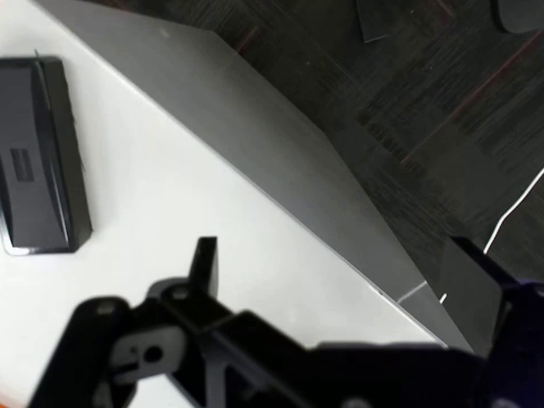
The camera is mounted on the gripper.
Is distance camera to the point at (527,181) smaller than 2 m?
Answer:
yes
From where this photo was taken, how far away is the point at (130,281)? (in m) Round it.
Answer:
I'd say 0.3 m.
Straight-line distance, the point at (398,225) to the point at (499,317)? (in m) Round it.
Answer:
Estimated: 1.3 m.
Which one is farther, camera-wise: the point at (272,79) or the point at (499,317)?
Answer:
I think the point at (272,79).
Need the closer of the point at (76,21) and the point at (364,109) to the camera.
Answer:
The point at (76,21) is closest.
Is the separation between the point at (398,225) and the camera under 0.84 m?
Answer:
no
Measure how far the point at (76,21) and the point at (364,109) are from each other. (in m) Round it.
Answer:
Approximately 1.1 m.
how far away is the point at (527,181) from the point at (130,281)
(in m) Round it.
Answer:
roughly 1.4 m
